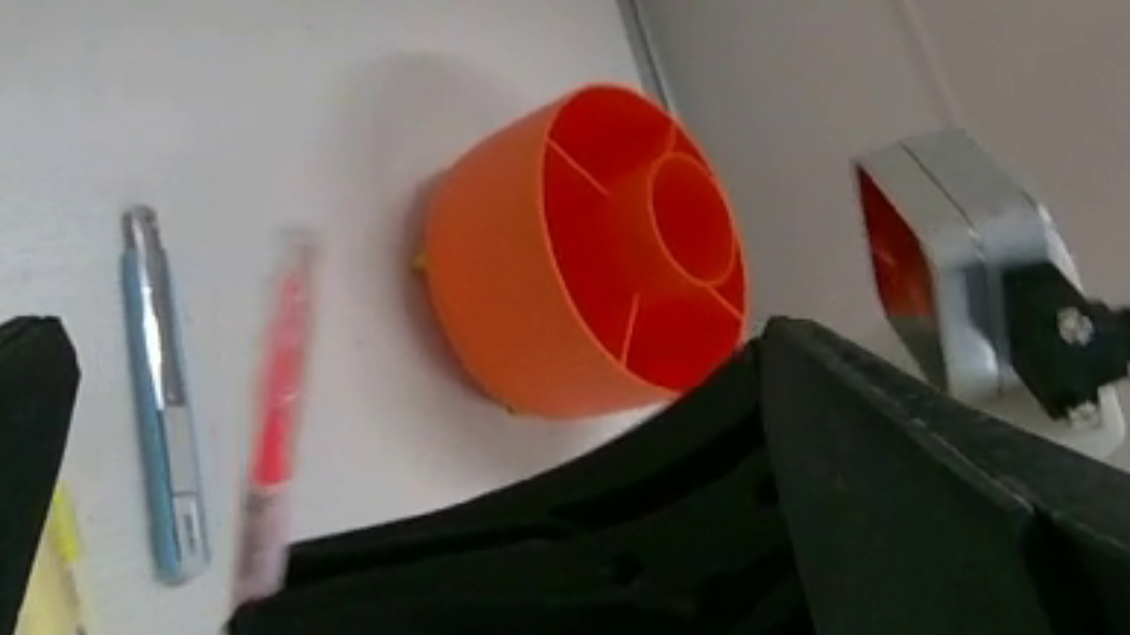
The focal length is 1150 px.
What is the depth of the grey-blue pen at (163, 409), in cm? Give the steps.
True size ≈ 14.2 cm
Opposite edges: (139, 208), (185, 580)
Apparent size = √((185 - 139)² + (580 - 208)²) = 375 px
Depth = focal length × true size / apparent size = 1150 × 14.2 / 375 = 43.5 cm
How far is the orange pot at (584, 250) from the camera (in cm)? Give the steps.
True size ≈ 14.5 cm
Opposite edges: (445, 333), (725, 193)
Apparent size = √((725 - 445)² + (333 - 193)²) = 313 px
Depth = focal length × true size / apparent size = 1150 × 14.5 / 313 = 53.3 cm
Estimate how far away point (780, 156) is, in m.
0.77
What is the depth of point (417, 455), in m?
0.51
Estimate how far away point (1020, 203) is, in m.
0.21
